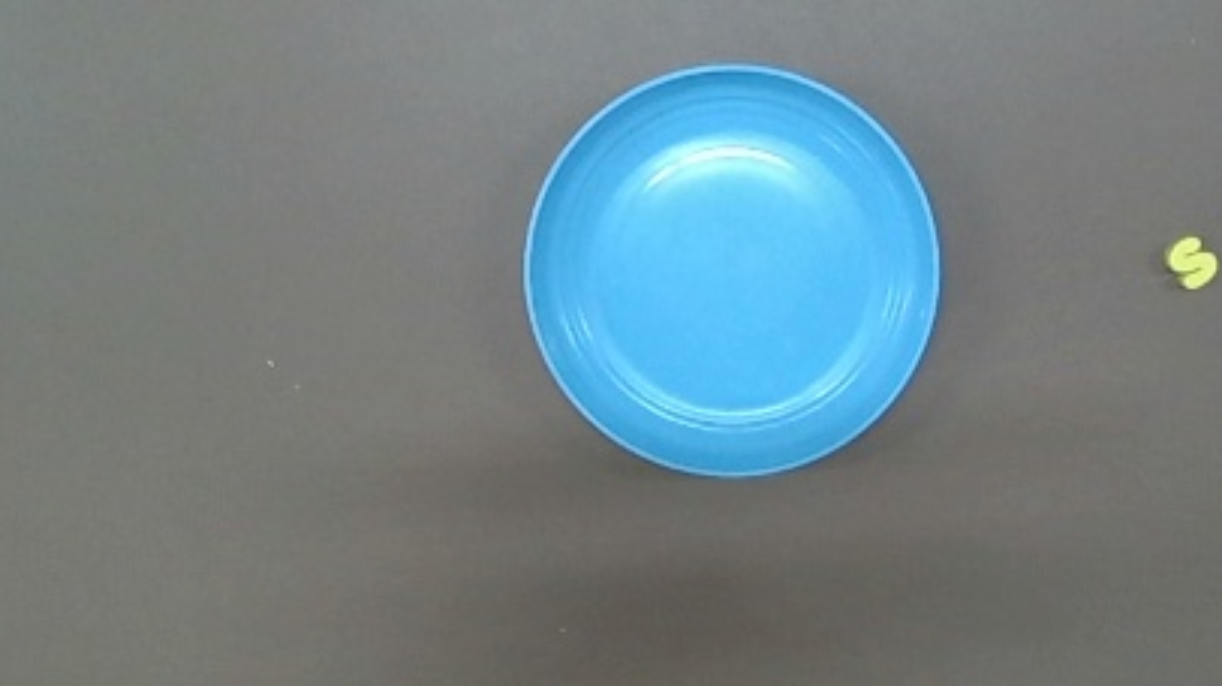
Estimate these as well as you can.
Width of the blue plate seen at (732, 230) please. Answer in a sentence.
Answer:
The span of the blue plate seen at (732, 230) from edge to edge is 195 millimeters.
